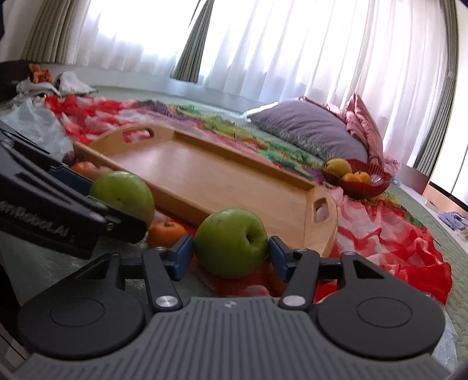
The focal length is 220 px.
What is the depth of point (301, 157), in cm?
68.9
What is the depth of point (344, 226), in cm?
31.4
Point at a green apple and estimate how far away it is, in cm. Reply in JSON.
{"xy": [231, 240], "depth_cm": 12.6}
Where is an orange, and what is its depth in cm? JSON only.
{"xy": [163, 234], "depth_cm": 16.3}
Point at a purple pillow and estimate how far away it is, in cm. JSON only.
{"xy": [301, 123], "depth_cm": 99.1}
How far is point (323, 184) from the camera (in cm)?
49.9
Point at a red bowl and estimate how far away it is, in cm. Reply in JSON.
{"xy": [358, 190], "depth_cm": 48.6}
